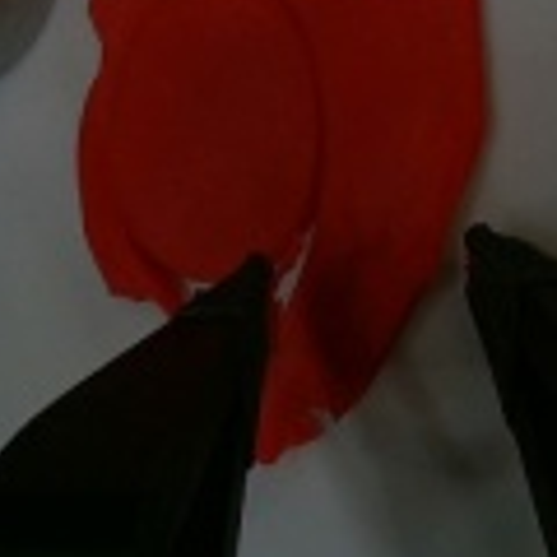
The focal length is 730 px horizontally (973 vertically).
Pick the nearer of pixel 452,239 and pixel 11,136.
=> pixel 452,239
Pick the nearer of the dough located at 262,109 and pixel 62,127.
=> the dough located at 262,109
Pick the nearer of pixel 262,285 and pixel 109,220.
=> pixel 262,285
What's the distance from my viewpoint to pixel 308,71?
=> 15.8 cm
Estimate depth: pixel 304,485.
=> 17.2 cm
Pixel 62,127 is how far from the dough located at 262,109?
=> 5.8 cm
